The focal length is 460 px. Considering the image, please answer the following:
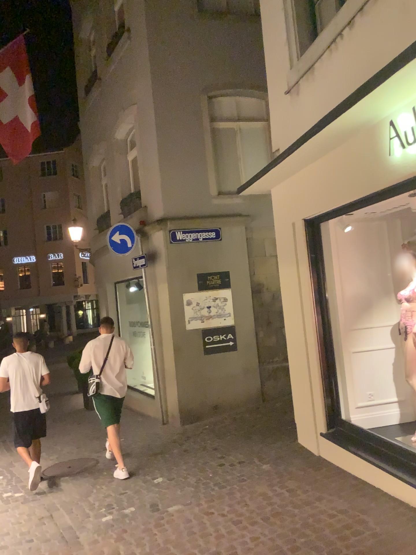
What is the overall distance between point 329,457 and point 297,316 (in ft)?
4.72

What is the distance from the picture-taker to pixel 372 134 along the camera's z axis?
11.4ft

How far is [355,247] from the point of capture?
4.83 m

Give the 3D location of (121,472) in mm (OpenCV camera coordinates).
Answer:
(-928, 2177, 4992)

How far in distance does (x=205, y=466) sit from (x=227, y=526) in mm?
1392

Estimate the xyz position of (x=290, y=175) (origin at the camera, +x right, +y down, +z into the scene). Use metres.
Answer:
(0.85, -0.98, 4.70)

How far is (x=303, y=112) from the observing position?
15.3 feet

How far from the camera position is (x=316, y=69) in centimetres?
439

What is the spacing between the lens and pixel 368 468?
398 cm

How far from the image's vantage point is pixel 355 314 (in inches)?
191

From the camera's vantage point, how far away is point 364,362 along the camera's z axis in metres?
4.83

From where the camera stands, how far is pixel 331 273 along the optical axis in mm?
4895

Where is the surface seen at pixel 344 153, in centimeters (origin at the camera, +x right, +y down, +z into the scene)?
(116, -99, 389)

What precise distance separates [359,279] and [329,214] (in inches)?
38.9

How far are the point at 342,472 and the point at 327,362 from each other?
1.10m

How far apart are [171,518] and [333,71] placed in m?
4.10

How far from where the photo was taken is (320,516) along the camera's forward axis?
140 inches
